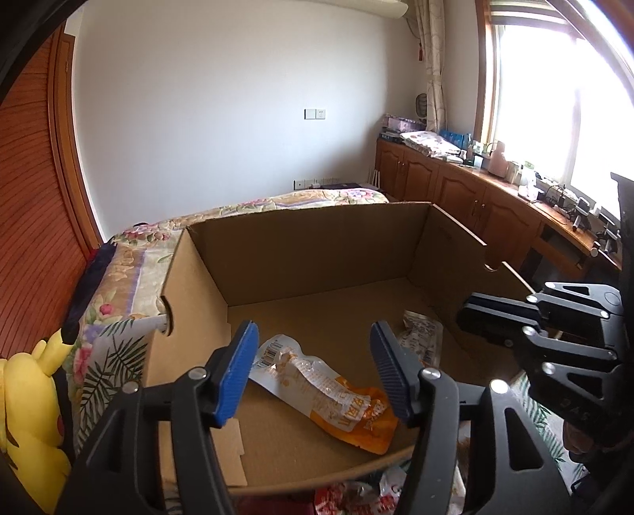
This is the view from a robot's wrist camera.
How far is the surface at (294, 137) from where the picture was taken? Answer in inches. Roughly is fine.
Approximately 68 in.
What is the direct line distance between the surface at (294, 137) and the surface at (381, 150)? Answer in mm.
roughly 767 mm
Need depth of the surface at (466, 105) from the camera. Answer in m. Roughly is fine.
Depth: 1.29 m.
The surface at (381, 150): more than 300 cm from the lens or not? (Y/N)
N.
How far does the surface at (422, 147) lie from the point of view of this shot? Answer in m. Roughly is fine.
About 1.41 m.
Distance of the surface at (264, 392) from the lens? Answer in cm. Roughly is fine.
Roughly 21 cm.
